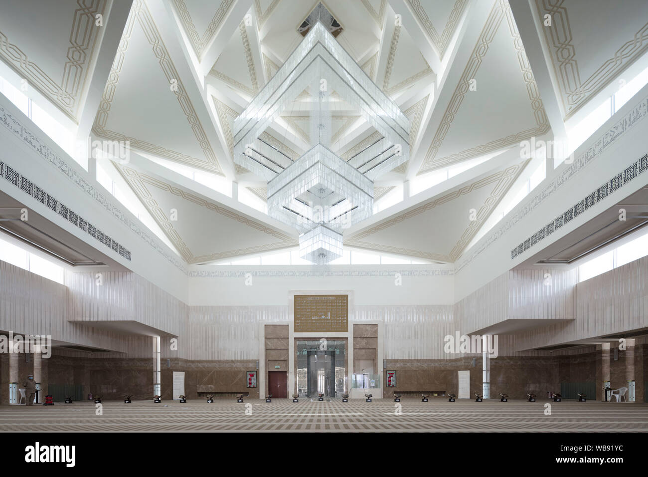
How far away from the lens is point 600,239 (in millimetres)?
12305

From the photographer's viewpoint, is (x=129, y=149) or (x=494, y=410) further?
(x=129, y=149)

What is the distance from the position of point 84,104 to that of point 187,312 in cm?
1073

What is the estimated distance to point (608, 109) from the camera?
10.6 meters

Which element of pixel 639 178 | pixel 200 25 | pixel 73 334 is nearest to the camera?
pixel 639 178

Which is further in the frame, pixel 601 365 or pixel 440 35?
pixel 601 365

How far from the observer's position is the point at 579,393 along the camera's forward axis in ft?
56.9

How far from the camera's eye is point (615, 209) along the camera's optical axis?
10039mm

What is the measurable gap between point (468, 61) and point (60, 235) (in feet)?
28.5

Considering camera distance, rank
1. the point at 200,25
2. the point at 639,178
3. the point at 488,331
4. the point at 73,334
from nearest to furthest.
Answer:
the point at 639,178 → the point at 200,25 → the point at 73,334 → the point at 488,331

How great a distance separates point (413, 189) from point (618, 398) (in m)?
7.55

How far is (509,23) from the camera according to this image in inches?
438

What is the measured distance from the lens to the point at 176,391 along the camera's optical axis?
1947 cm

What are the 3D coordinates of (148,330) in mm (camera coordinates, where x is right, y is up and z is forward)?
(-5075, -2656, 17875)

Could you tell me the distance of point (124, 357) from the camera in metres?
19.7

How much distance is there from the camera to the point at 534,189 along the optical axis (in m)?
13.6

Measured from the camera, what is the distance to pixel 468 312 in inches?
740

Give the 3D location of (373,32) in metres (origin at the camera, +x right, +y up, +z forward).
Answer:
(1.26, 5.27, 15.87)

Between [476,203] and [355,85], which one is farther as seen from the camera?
[476,203]

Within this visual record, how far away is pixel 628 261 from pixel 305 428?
8.93 m

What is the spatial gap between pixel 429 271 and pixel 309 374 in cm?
541

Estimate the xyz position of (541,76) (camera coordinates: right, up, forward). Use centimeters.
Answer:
(390, 290, 1110)

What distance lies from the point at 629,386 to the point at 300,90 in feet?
34.0
